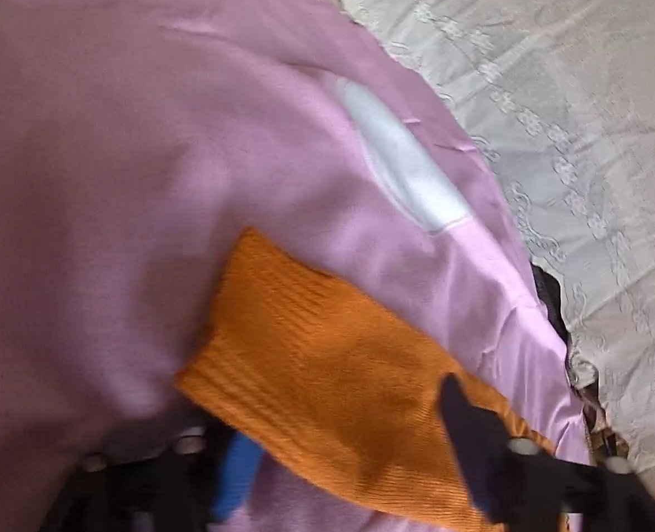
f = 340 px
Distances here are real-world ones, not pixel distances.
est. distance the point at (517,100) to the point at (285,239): 21.6 in
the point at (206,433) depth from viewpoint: 3.0 in
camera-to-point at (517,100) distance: 18.4 in
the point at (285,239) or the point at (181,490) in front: the point at (181,490)
